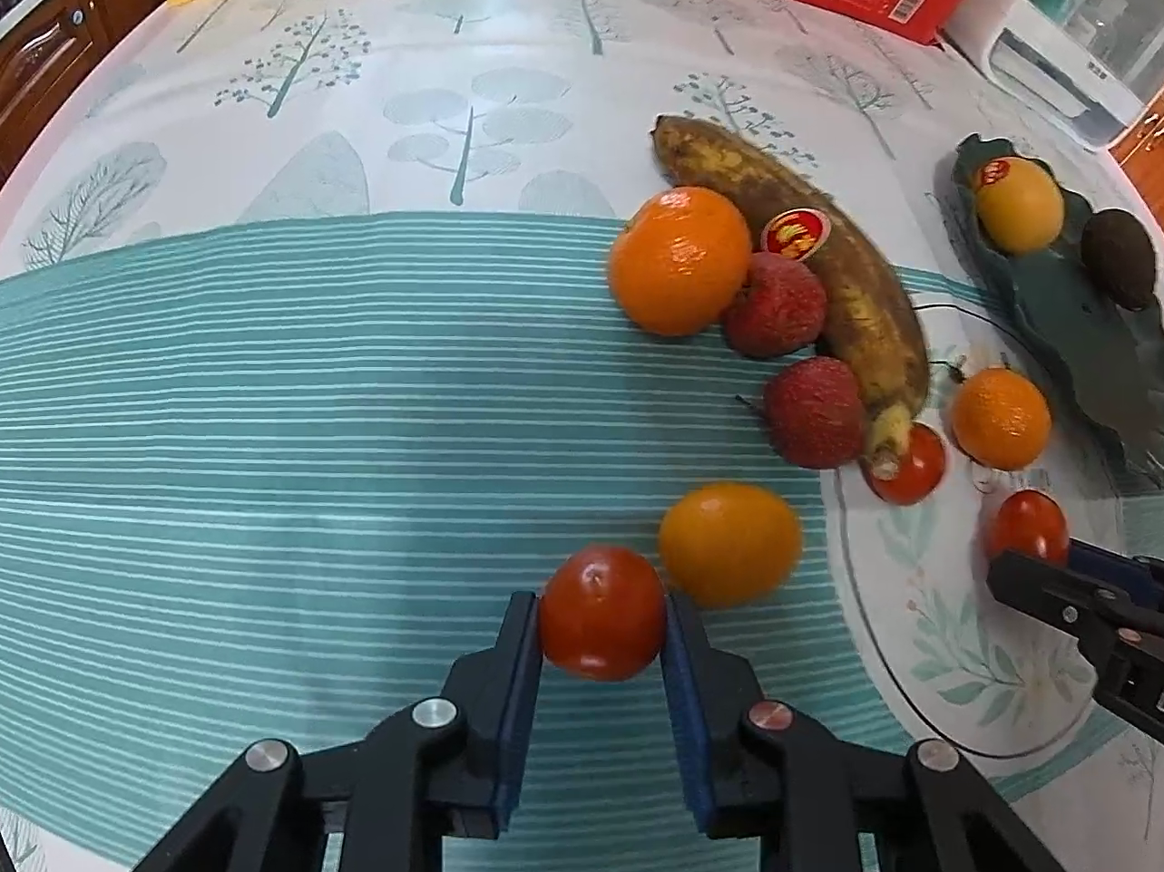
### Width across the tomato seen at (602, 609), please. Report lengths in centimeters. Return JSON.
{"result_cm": 2.6}

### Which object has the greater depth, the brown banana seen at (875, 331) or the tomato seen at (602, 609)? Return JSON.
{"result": "brown banana"}

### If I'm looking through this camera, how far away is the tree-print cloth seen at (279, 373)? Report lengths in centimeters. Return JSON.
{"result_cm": 15.3}

